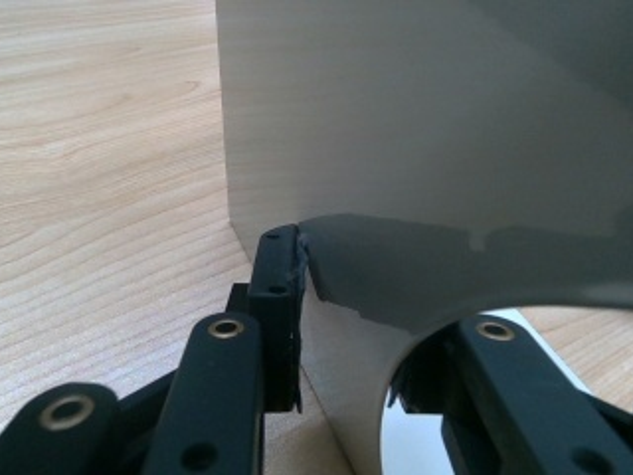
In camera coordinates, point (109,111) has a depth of 23.3 centimetres.
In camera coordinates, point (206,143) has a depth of 22.2 centimetres.
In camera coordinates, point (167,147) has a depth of 21.6 centimetres.
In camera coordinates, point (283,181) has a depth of 11.1 centimetres.
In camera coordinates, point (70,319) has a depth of 14.3 centimetres.
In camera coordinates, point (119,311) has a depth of 14.8 centimetres.
